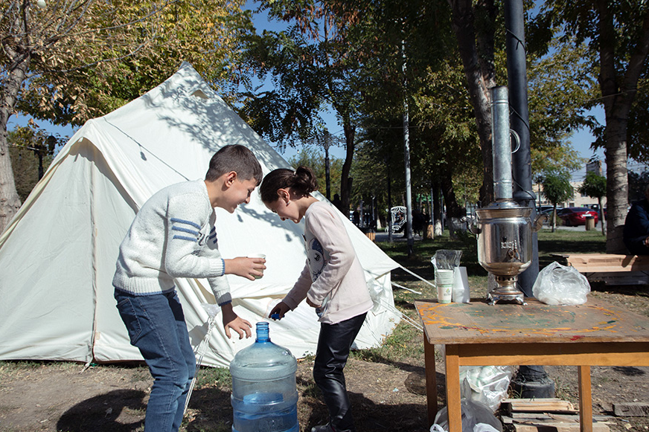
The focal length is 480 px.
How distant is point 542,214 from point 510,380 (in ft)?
4.27

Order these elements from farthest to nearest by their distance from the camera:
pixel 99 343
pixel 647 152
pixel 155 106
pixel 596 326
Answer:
pixel 647 152 > pixel 155 106 > pixel 99 343 > pixel 596 326

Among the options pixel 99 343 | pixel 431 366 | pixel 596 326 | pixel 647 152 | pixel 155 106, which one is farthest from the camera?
pixel 647 152

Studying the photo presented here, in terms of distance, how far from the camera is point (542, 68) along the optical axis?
17.3 metres

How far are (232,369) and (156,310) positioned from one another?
1075 mm

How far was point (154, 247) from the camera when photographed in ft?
7.66

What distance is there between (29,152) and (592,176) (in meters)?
41.7

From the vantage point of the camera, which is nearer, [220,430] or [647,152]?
[220,430]

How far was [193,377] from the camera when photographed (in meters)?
2.66

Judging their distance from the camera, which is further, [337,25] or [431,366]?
[337,25]

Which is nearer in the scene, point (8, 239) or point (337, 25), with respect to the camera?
point (8, 239)

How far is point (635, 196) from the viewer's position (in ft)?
124

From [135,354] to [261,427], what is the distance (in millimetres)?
2095

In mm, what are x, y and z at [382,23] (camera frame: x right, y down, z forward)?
(867, -2896, 7250)

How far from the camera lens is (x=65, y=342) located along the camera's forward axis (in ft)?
15.5

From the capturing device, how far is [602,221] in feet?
73.6

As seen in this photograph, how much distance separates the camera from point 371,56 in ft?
38.5

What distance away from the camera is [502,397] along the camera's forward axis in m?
3.34

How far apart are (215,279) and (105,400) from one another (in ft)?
6.16

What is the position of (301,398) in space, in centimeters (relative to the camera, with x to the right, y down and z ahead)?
(-18, 139, 369)

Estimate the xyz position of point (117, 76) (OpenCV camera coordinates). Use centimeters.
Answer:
(-438, -294, 1024)

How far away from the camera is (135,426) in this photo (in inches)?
130

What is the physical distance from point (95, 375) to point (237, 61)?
10.7 meters
